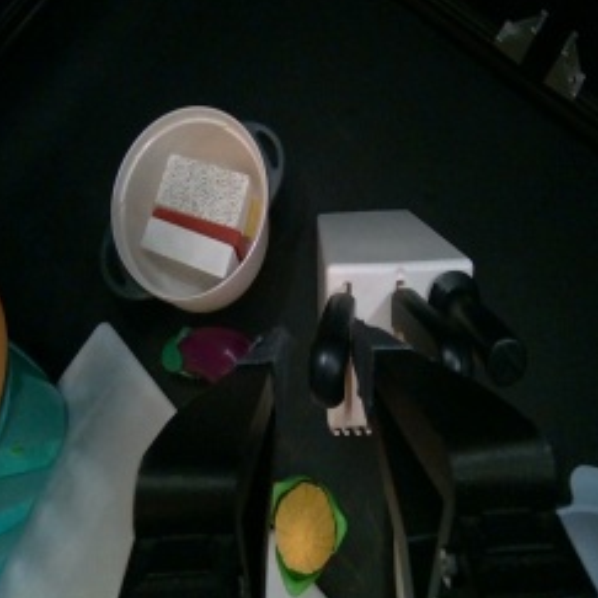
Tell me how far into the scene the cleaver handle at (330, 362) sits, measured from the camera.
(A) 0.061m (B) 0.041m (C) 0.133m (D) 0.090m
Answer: C
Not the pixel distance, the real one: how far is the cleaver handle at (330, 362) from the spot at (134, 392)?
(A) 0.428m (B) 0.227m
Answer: B
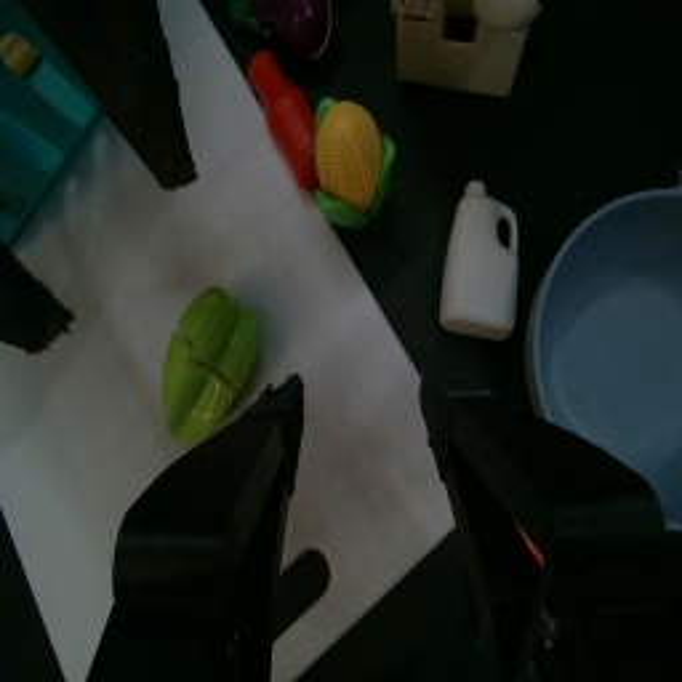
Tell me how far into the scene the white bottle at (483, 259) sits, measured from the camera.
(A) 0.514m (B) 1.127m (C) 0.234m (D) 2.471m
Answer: C
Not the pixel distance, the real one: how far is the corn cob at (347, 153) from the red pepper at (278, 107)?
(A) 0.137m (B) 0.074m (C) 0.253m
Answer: B
